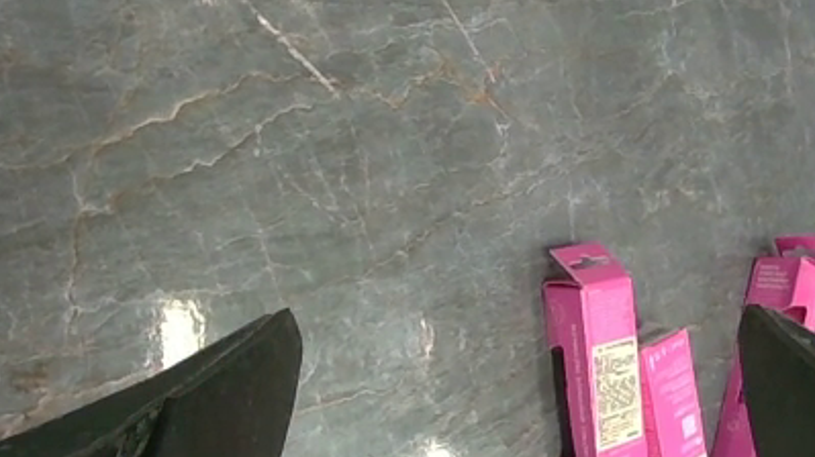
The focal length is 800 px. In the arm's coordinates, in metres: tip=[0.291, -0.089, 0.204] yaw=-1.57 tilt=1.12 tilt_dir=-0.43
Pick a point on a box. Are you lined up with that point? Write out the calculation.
Box: pixel (589, 294)
Spot straight below the gripper: (177, 306)
Gap right in the image ≈ 0.190 m
Gap up in the image ≈ 0.003 m
Image right, in the arm's axes = (cos(yaw), sin(yaw)) = (cos(-1.57), sin(-1.57)) = (0.001, -1.000)
Image up, in the arm's axes = (-sin(yaw), cos(yaw)) = (1.000, 0.001)
Move = gap right * image right + gap up * image up = 0.190 * (0.001, -1.000) + 0.003 * (1.000, 0.001) = (0.003, -0.190) m
New position = tip + move = (0.291, -0.089) + (0.003, -0.190) = (0.294, -0.279) m
Length of the move = sqrt(0.003^2 + (-0.190)^2) = 0.190 m
Lined up (within 0.02 m)? 0.190 >= 0.02, so no
